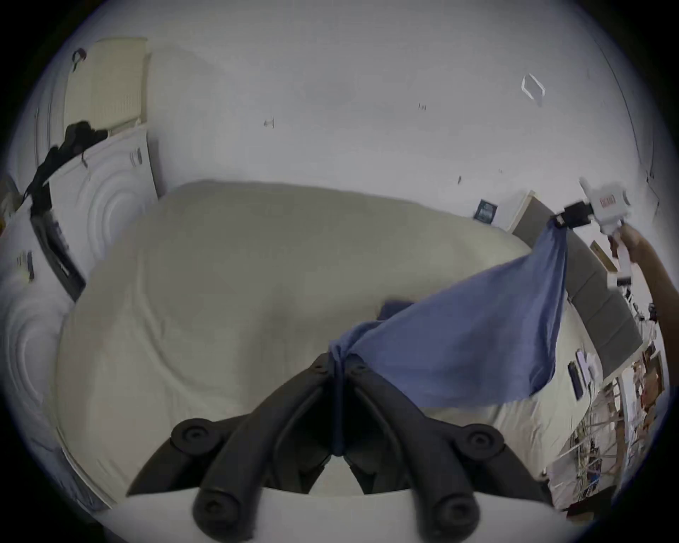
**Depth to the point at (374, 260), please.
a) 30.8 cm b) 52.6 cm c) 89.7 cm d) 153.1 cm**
b

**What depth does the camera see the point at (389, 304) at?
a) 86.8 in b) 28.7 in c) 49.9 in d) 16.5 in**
d

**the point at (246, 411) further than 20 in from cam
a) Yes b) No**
b

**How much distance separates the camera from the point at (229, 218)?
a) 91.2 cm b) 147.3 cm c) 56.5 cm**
c

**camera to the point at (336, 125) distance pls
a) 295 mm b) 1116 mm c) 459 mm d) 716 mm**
d

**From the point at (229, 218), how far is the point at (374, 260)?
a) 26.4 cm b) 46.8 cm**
b

